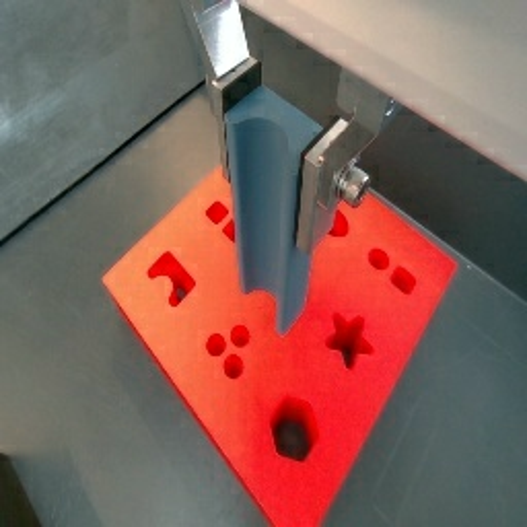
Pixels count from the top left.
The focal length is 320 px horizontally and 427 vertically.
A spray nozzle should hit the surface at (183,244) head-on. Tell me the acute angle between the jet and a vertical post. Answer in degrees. 1°
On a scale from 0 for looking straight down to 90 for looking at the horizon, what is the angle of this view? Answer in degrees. 34°
